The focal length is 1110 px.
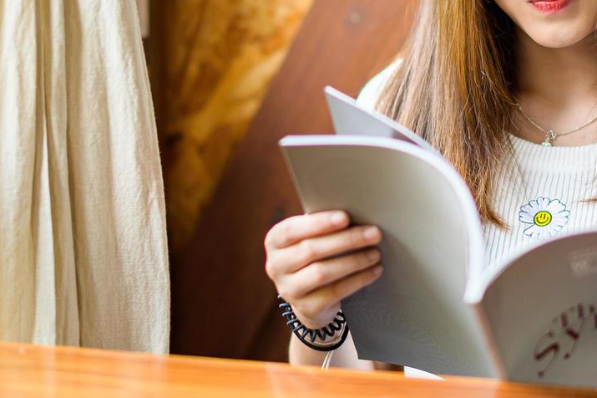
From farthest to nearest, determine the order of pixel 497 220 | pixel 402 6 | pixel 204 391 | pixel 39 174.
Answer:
1. pixel 402 6
2. pixel 39 174
3. pixel 497 220
4. pixel 204 391

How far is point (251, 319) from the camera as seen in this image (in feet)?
7.45

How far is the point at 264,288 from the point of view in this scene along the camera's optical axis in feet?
7.40

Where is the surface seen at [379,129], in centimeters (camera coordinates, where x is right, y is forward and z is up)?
(8, 107, 7)

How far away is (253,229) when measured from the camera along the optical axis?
2.24 meters

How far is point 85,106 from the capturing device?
167 centimetres

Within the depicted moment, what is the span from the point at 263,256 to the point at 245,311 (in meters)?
0.12

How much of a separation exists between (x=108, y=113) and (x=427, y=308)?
81 centimetres

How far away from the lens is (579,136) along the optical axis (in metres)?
1.41

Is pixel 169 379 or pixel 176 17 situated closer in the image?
pixel 169 379

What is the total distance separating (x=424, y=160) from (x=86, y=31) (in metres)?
0.90

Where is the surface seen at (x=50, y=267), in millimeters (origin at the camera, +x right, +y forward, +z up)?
(-351, 1580, -97)

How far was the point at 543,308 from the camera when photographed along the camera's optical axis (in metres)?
0.88

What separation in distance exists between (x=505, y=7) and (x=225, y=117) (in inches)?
38.9

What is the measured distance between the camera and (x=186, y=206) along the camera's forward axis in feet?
7.55

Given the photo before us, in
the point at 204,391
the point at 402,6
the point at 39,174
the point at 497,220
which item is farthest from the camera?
the point at 402,6

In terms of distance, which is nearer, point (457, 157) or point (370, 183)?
point (370, 183)

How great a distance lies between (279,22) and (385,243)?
125cm

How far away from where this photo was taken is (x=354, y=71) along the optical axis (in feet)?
7.00

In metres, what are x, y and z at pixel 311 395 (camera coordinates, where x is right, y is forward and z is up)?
(0.01, 0.88, -0.15)

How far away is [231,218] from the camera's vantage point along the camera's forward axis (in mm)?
2249

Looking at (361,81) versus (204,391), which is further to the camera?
(361,81)

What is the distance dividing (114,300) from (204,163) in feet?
1.86
